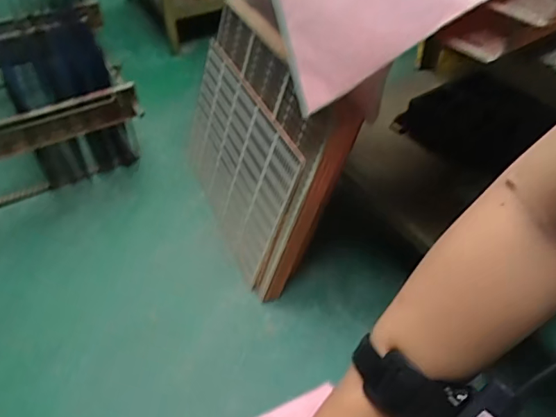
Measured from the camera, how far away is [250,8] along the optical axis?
84.1cm

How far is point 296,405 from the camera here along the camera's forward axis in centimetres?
60.5

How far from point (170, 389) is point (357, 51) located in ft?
2.006

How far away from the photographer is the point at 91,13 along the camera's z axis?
1.438 meters

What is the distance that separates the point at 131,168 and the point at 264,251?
47.4cm

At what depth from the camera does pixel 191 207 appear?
107.8 cm

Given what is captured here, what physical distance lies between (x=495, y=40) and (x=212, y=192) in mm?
681

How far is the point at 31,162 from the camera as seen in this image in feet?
3.389

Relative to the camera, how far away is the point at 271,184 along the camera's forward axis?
83.8 centimetres

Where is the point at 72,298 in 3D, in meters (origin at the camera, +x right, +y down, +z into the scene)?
(-0.389, 0.171, 0.896)

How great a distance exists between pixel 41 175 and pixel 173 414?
2.015 feet

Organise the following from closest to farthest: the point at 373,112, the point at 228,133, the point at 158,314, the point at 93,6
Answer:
the point at 373,112, the point at 158,314, the point at 228,133, the point at 93,6

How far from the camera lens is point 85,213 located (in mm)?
1024

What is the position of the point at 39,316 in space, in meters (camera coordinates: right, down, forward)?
(-0.441, 0.200, 0.874)

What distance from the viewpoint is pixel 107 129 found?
1.079 meters

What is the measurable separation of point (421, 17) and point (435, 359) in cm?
41.0

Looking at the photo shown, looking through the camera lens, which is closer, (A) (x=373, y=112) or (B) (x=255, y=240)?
(A) (x=373, y=112)

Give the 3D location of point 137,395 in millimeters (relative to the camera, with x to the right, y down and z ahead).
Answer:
(-237, 317, 802)

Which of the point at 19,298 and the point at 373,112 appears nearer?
the point at 373,112

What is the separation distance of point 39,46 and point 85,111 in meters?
0.248

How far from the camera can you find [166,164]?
1.211m

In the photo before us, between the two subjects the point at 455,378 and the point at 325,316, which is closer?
the point at 455,378

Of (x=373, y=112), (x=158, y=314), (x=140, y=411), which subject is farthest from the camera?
(x=158, y=314)
